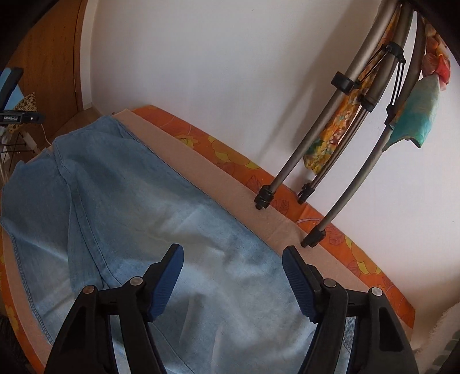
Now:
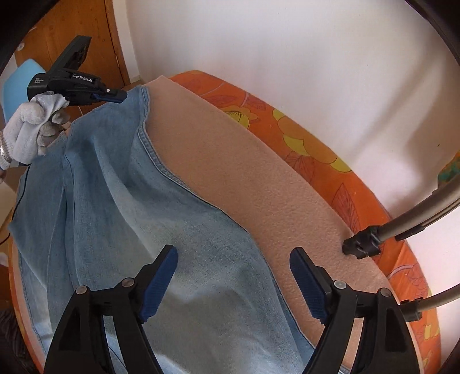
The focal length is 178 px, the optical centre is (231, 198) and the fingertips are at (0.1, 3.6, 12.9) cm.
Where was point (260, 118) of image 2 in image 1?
[200, 141]
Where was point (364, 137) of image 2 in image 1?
[265, 143]
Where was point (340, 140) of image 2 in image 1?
[252, 149]
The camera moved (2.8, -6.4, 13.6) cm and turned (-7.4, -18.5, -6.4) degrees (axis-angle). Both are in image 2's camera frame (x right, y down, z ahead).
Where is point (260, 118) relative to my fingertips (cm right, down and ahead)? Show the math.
Same point in image 1: (200, 141)
Lens distortion: small
With the camera's turn undone = (200, 141) rotated by (7.4, 18.5, 6.4) degrees = (266, 114)
Disparity in x = 266 - 260 = 6 px, too small to triangulate
Estimated depth ≈ 24.2 cm
Right of the camera ≈ 4.2 cm
Down from the camera ≈ -11.9 cm
From the fingertips = (right, down, depth) - fingertips = (4.2, -11.9, 24.2) - (0.1, 3.6, 12.9) = (4.1, -15.5, 11.3) cm
Between the fingers? no
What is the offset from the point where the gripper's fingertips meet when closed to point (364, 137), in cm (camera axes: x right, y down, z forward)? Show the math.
Same point in image 1: (265, 143)
Lens distortion: too large to triangulate
Estimated depth ≈ 15.5 cm
Right of the camera ≈ 15.5 cm
Down from the camera ≈ -7.1 cm
From the fingertips = (right, down, depth) - fingertips = (15.5, -7.1, 15.5) - (0.1, 3.6, 12.9) = (15.4, -10.7, 2.6) cm
Between the fingers? no
